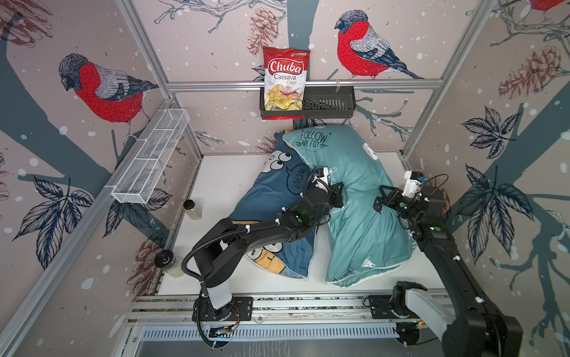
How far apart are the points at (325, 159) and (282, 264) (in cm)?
43.4
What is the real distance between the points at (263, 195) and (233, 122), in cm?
46.8
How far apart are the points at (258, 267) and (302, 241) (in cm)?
19.9
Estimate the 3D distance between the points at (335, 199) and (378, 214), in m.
0.16
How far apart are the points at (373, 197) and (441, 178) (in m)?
0.47
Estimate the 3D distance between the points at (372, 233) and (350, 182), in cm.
18.5
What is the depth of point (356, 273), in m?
0.77
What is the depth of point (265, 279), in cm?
83.2
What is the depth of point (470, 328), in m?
0.39
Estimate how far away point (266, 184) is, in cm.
92.5
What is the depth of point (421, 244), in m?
0.58
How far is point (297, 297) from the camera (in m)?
0.78
